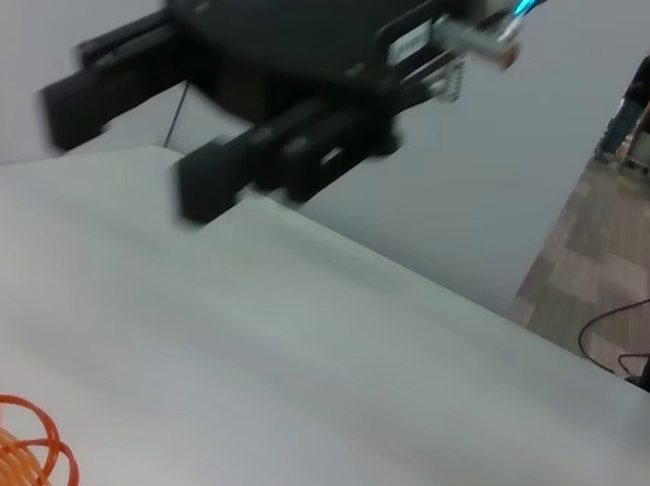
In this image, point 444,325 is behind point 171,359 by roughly 23 cm.
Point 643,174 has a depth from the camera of 496 cm.
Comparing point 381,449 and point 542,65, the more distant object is point 542,65.
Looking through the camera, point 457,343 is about 71 cm away.
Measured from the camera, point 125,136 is 82 cm away.
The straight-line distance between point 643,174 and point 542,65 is 444 cm.
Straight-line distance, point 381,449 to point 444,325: 24 cm.
